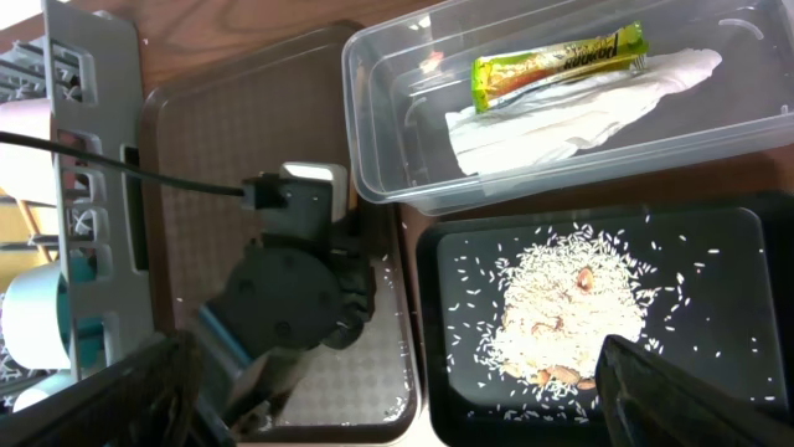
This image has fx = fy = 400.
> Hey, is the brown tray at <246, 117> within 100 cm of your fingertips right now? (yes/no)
yes
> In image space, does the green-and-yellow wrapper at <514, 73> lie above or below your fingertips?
above
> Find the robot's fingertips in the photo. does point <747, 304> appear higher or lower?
higher
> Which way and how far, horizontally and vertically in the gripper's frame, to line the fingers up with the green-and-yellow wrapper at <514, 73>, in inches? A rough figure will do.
4 in right; 2 in up
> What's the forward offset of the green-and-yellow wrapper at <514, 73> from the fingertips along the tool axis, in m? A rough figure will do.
0.28 m
